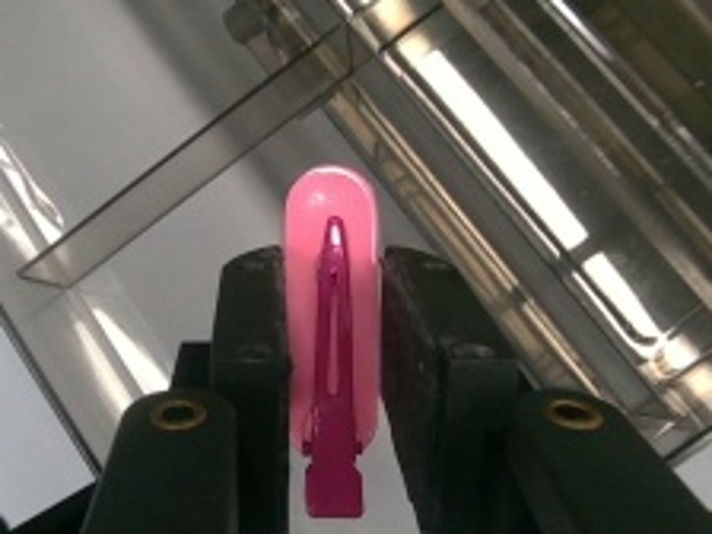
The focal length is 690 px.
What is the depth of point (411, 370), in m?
0.08
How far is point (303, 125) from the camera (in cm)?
19.5
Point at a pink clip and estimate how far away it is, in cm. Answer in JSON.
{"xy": [328, 211], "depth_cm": 9.5}
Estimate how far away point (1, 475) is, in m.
0.19
